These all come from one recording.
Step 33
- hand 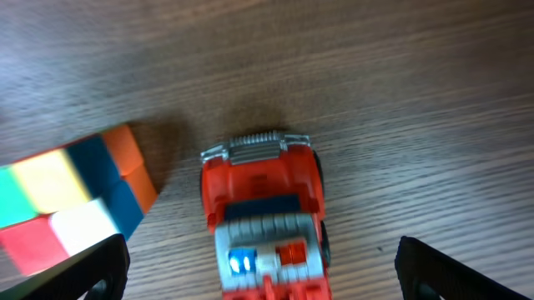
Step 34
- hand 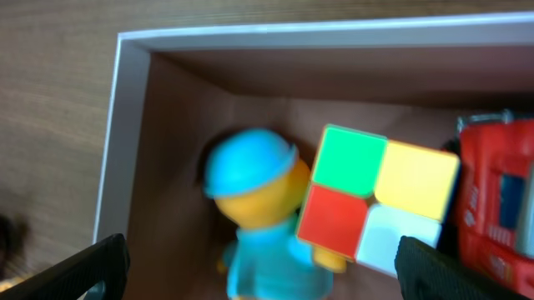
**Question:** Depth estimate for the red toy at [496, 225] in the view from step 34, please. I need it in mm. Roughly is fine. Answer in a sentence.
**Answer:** Relative to the camera, the red toy at [496, 225] in the view from step 34 sits at a depth of 89 millimeters.

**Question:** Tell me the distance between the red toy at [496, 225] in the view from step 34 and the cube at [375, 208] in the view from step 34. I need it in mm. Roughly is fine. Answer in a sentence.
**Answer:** The cube at [375, 208] in the view from step 34 lies at a distance from the red toy at [496, 225] in the view from step 34 of about 37 millimeters.

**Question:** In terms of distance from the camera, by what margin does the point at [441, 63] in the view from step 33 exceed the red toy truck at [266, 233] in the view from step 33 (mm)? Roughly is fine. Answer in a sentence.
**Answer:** Seen from the camera, the point at [441, 63] in the view from step 33 lies further off than the red toy truck at [266, 233] in the view from step 33 by about 49 millimeters.

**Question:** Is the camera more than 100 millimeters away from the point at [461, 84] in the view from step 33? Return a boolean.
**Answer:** True

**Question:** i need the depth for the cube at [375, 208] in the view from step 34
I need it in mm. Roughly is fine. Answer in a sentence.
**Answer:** From where the picture was taken, the cube at [375, 208] in the view from step 34 is about 105 millimeters away.

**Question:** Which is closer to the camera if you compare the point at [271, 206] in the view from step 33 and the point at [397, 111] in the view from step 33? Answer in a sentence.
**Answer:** Of the point at [271, 206] in the view from step 33 and the point at [397, 111] in the view from step 33, the one in front from the camera's view is the point at [271, 206] in the view from step 33.

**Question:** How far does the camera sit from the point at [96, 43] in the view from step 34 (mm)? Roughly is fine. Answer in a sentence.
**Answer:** The z-distance from the camera to the point at [96, 43] in the view from step 34 is 235 millimeters.

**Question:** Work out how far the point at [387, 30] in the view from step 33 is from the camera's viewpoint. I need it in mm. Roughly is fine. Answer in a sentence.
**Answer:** From where the picture was taken, the point at [387, 30] in the view from step 33 is about 144 millimeters away.

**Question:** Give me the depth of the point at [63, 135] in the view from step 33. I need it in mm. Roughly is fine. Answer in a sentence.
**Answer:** The camera sees the point at [63, 135] in the view from step 33 at a depth of 154 millimeters.

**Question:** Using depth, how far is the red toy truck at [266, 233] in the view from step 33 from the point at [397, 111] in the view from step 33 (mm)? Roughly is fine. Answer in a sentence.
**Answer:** The vector from the red toy truck at [266, 233] in the view from step 33 to the point at [397, 111] in the view from step 33 has a length of 109 millimeters.

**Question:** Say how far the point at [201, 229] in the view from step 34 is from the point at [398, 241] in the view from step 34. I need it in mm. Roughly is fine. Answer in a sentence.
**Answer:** The segment joining the point at [201, 229] in the view from step 34 and the point at [398, 241] in the view from step 34 has a length of 116 millimeters.

